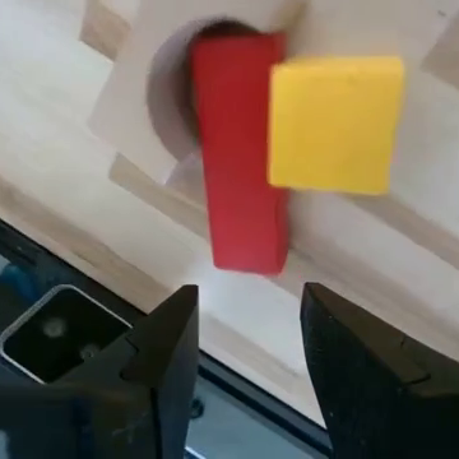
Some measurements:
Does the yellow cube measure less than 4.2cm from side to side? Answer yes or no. yes
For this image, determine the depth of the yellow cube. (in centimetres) 9.4
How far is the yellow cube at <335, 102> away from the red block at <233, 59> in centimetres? 2.9
